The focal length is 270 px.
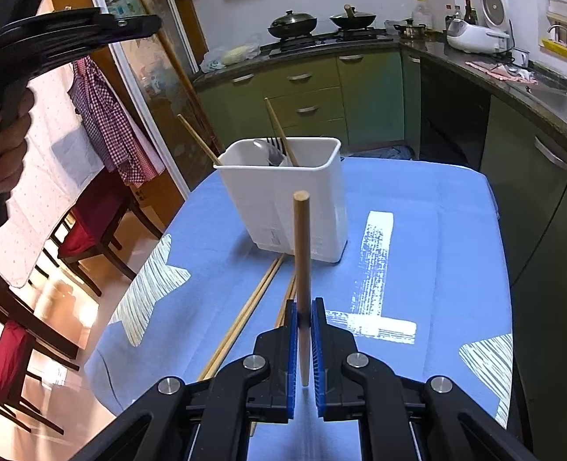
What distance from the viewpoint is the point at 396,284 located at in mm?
315

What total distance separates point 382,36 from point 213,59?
3.710ft

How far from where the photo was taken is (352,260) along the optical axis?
1.180 feet

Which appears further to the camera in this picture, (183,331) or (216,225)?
(216,225)

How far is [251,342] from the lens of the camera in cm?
31.1

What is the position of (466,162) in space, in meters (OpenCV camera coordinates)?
(0.746, -0.291, 0.910)

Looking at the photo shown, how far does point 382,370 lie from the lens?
0.070 meters

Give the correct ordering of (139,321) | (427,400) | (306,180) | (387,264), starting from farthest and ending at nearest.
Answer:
(139,321) > (387,264) > (306,180) > (427,400)

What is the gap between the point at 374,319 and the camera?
291 millimetres

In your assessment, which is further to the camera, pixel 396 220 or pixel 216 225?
pixel 216 225

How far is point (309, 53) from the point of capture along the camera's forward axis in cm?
130.1

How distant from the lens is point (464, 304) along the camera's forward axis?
0.266m

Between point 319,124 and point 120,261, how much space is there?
1458 mm

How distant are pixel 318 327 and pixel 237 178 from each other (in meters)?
0.237

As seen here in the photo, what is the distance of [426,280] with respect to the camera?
11.99 inches

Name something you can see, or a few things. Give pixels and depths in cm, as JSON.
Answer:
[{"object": "holder", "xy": [285, 200], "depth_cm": 30.2}, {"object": "cloth", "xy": [434, 262], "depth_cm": 31.8}, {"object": "loose chopsticks", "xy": [254, 301], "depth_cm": 34.8}, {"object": "pale chopstick", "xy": [301, 253], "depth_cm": 10.6}]

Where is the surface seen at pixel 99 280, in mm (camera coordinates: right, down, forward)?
(-1396, 353, 1679)

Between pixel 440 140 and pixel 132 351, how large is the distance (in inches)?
55.49
